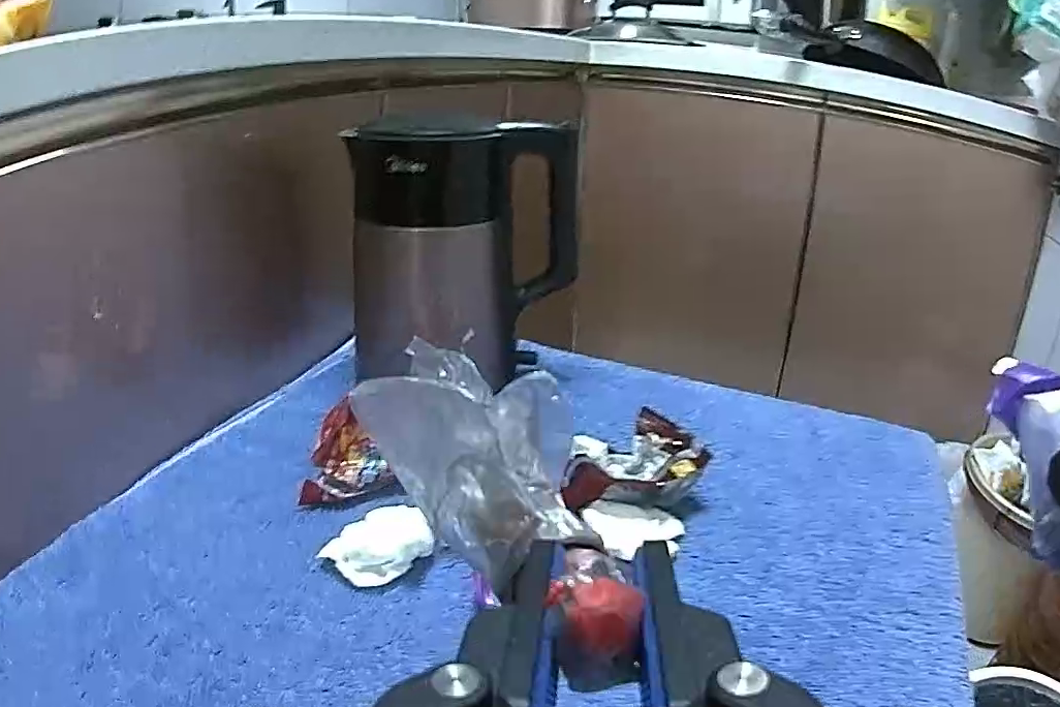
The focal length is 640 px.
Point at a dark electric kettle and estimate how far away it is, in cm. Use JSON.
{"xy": [433, 178], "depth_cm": 45.9}
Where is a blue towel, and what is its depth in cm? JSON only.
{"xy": [186, 607], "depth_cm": 31.4}
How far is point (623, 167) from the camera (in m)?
1.16
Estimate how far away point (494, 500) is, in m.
0.14
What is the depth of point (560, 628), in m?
0.10
